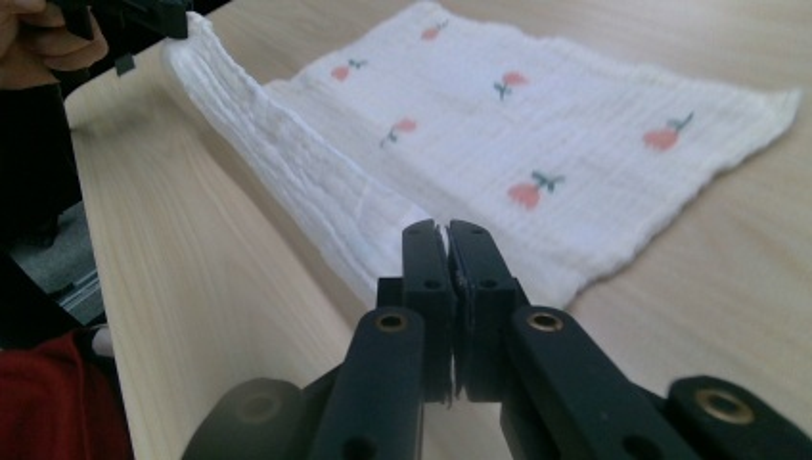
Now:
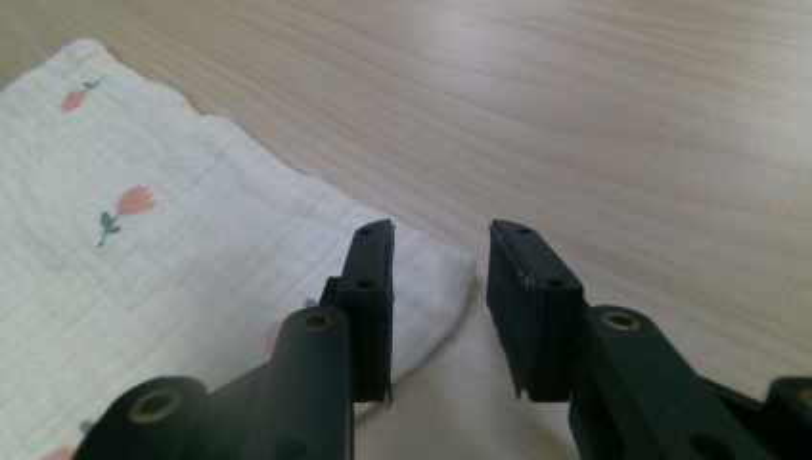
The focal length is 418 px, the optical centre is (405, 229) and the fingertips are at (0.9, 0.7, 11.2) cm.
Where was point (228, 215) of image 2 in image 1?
[588, 85]
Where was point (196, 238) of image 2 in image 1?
[569, 96]
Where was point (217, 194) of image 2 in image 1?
[574, 75]
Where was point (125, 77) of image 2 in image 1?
[464, 21]
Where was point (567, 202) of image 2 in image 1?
out of view
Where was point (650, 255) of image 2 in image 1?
out of view
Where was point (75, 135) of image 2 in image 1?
[443, 51]
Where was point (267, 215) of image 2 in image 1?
[618, 84]
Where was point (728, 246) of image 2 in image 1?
out of view
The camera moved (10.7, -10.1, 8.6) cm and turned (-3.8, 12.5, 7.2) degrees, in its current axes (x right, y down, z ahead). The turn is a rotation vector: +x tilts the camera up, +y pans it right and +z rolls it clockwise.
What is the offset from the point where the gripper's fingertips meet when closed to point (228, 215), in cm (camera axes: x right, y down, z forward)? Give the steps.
Match in image 1: (588, 85)
Lens distortion: small
Without the rotation = (588, 85) rotated by (3.8, -12.5, -7.2) degrees = (471, 48)
Disparity in x = 471 - 228 = 243 px
Pixels from centre = 471 - 405 = 66 px
Depth = (focal length * move right - pixels from centre * move ahead) / disparity = (418 * 10.7 - 66 * 8.6) / 243 = (4472.6 - 567.6) / 243 = 3905 / 243 = 16.1 cm
Right of the camera = (x - centre x) * depth / focal length = (228 - 405) * 16.1 / 418 = -6.8 cm
Down from the camera = (y - centre y) * depth / focal length = (215 - 229) * 16.1 / 418 = -0.5 cm
Offset = (right, down, depth) - fingertips = (-6.8, -0.5, 16.1) - (0.9, 0.7, 11.2) = (-7.7, -1.2, 4.9) cm
Between the fingers? no
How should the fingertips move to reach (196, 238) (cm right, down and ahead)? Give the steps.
Match in image 1: (569, 96)
Lens distortion: small
Without the rotation = (569, 96) rotated by (3.8, -12.5, -7.2) degrees = (455, 59)
Disparity in x = 455 - 196 = 259 px
Pixels from centre = 455 - 405 = 50 px
Depth = (focal length * move right - pixels from centre * move ahead) / disparity = (418 * 10.7 - 50 * 8.6) / 259 = (4472.6 - 430) / 259 = 4042.6 / 259 = 15.6 cm
Right of the camera = (x - centre x) * depth / focal length = (196 - 405) * 15.6 / 418 = -7.8 cm
Down from the camera = (y - centre y) * depth / focal length = (238 - 229) * 15.6 / 418 = 0.3 cm
Offset = (right, down, depth) - fingertips = (-7.8, 0.3, 15.6) - (0.9, 0.7, 11.2) = (-8.7, -0.4, 4.4) cm
Between the fingers? no
